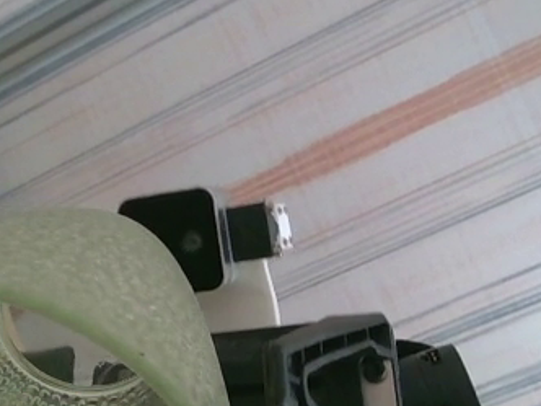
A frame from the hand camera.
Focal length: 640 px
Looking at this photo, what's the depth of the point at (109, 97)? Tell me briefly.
The point at (109, 97) sits about 70.2 cm away.
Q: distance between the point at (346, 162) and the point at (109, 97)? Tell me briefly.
They're about 27.0 cm apart.
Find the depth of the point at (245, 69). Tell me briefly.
Close to 68.7 cm.
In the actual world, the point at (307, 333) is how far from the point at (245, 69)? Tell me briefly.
About 54.9 cm apart.
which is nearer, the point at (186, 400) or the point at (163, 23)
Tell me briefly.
The point at (186, 400), it seems.
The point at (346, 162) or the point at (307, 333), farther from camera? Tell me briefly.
Farther: the point at (346, 162)
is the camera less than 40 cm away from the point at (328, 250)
No.
